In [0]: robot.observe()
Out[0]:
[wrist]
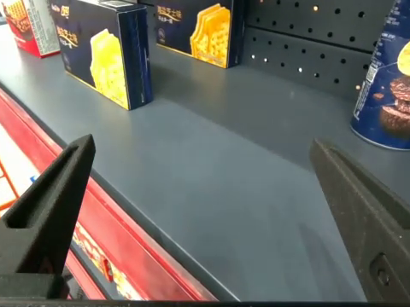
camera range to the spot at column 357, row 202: 4 inches
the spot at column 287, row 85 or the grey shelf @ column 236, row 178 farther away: the spot at column 287, row 85
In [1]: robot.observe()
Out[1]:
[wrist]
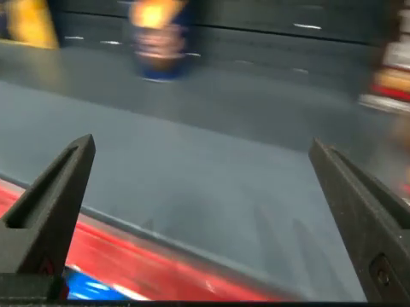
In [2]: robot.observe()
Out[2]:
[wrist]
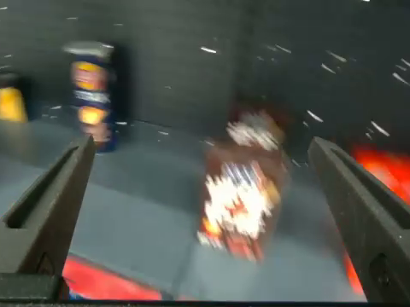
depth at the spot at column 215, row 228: 15 inches
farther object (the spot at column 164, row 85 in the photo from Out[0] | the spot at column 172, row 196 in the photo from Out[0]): the spot at column 164, row 85 in the photo from Out[0]
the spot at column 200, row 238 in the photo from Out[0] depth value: 8 inches
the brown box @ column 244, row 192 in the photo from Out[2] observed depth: 14 inches
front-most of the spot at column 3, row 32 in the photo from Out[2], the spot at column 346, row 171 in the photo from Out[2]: the spot at column 346, row 171 in the photo from Out[2]
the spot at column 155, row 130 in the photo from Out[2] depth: 23 inches
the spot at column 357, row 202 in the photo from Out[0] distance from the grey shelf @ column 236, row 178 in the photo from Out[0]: 6 inches
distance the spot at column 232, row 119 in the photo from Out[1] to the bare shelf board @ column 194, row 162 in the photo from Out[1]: 3 inches
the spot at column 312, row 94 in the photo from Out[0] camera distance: 15 inches
